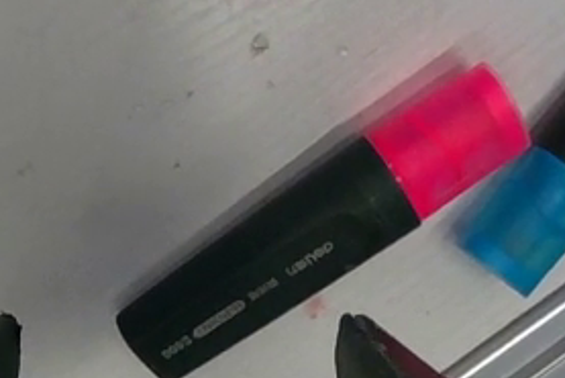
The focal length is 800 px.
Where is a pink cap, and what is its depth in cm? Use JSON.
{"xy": [459, 131], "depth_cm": 18.0}
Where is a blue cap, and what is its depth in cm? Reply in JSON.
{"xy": [541, 207], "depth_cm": 19.4}
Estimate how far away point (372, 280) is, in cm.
21.0
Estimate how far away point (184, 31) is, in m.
0.170
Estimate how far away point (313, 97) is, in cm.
18.4
